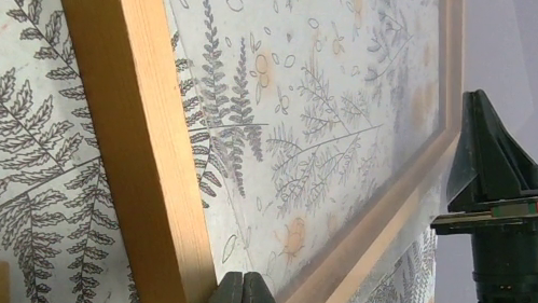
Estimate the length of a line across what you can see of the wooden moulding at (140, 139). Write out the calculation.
Real span ≈ 2.3 cm
Edges: (102, 150), (185, 128)
Span in the image = √((185 - 102)² + (150 - 128)²) = 86 px
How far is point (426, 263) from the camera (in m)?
0.480
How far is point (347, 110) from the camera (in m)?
0.269
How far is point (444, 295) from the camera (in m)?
0.594
